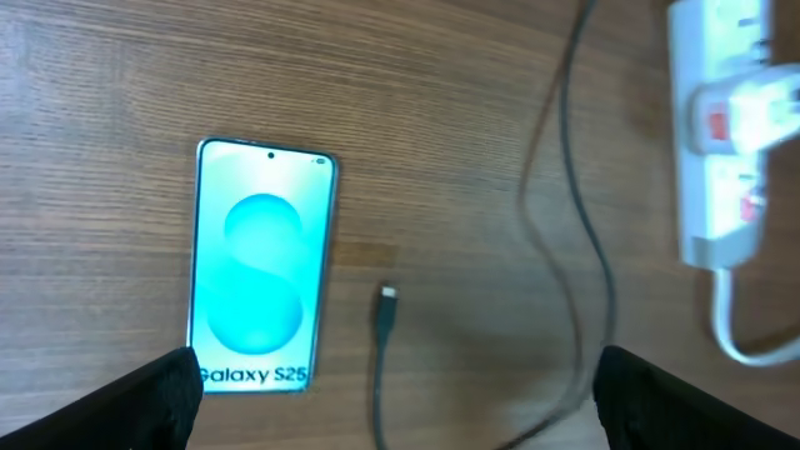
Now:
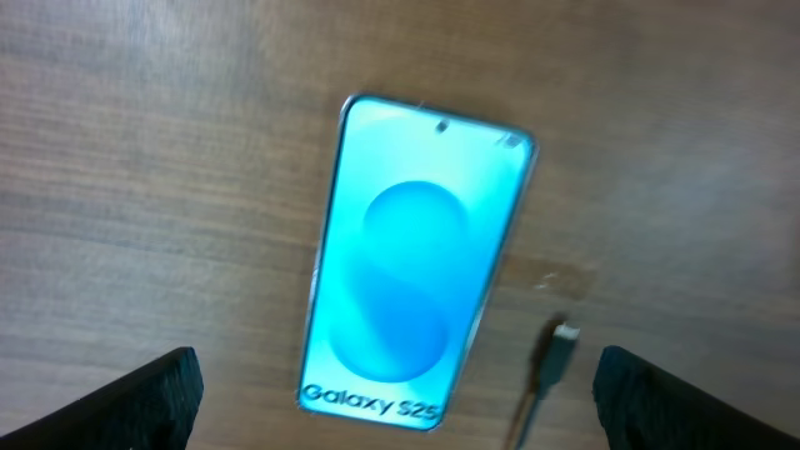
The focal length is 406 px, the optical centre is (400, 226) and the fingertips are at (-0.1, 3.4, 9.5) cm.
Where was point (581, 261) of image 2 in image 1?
[387, 240]
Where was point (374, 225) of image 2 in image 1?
[233, 230]
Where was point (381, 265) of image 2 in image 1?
[243, 260]
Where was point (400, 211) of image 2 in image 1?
[251, 217]
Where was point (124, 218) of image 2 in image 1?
[14, 249]
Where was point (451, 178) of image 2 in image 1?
[283, 189]
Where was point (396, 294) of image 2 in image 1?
[257, 281]
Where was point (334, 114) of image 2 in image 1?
[192, 153]
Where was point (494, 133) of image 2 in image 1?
[308, 156]
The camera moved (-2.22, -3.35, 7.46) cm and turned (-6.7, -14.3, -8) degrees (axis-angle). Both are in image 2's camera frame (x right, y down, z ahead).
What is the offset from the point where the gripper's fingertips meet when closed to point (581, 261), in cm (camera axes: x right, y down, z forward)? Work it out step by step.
In image 1: (387, 240)
Lens distortion: small
Without the rotation = (387, 240) rotated by (6.7, 14.3, 8) degrees = (491, 197)
Parallax in x = 491 − 581 = -90 px
Pixels from centre = 491 − 400 = 91 px
Depth = (focal length × move right − pixels from centre × move ahead) / parallax = (406 × (-2.22) − 91 × 7.46) / (-90) = (-901.32 − 678.86) / (-90) = -1580.18 / (-90) = 17.6 cm
Right of the camera = (x − centre x) × depth / focal length = (581 − 400) × 17.6 / 406 = 7.8 cm
Down from the camera = (y − centre y) × depth / focal length = (261 − 226) × 17.6 / 406 = 1.5 cm
From the fingertips = (right, down, depth) − fingertips = (7.8, 1.5, 17.6) − (-0.1, 3.4, 9.5) = (7.9, -1.9, 8.1) cm
Between the fingers? no
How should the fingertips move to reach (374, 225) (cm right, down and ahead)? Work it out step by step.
In image 1: (233, 230)
Lens distortion: small
Without the rotation = (233, 230) rotated by (6.7, 14.3, 8) degrees = (346, 168)
Parallax in y = 168 − 225 = -57 px
Pixels from centre = 168 − 226 = -58 px
Depth = (focal length × move down − pixels from centre × move ahead) / parallax = (406 × (-3.35) − (-58) × 7.46) / (-57) = (-1360.1 − (-432.68)) / (-57) = -927.42 / (-57) = 16.3 cm
Right of the camera = (x − centre x) × depth / focal length = (374 − 400) × 16.3 / 406 = -1.0 cm
Down from the camera = (y − centre y) × depth / focal length = (225 − 226) × 16.3 / 406 = 0.0 cm
From the fingertips = (right, down, depth) − fingertips = (-1.0, 0.0, 16.3) − (-0.1, 3.4, 9.5) = (-0.9, -3.4, 6.8) cm
Between the fingers? no
